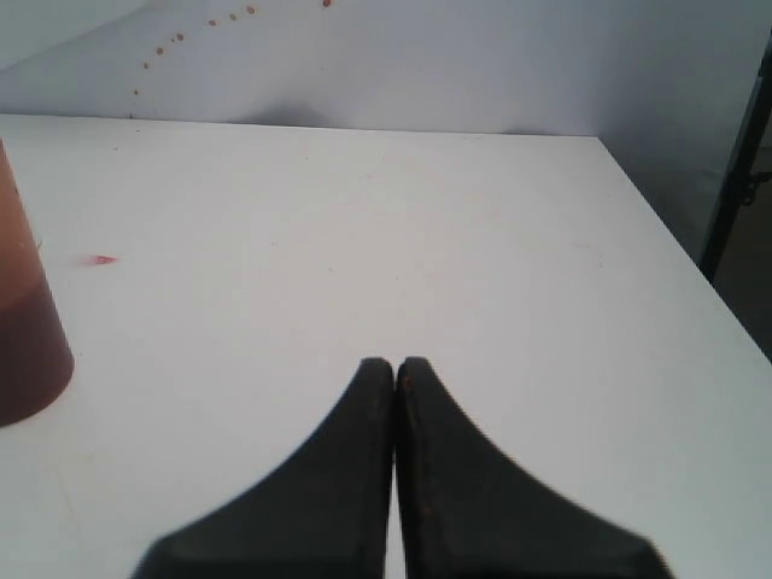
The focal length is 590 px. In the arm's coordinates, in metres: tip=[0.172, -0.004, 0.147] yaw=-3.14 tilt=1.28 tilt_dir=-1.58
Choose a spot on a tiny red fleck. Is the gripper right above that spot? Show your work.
Tiny red fleck: pixel (104, 259)
Spot straight below the gripper: below the picture
Gap right in the picture: about -0.209 m
Gap up in the picture: about 0.300 m
Picture right, in the arm's axes = (cos(yaw), sin(yaw)) = (cos(-3.14), sin(-3.14)) = (-1.000, -0.002)
Picture up, in the arm's axes = (-sin(yaw), cos(yaw)) = (0.002, -1.000)
Move = gap right * picture right + gap up * picture up = -0.209 * (-1.000, -0.002) + 0.300 * (0.002, -1.000) = (0.210, -0.300) m
Target = tip + move = (0.172, -0.004) + (0.210, -0.300) = (0.382, -0.304) m
Distance to move = sqrt(0.210^2 + (-0.300)^2) = 0.366 m
Lined up (within 0.02 m)? 0.366 >= 0.02, so no
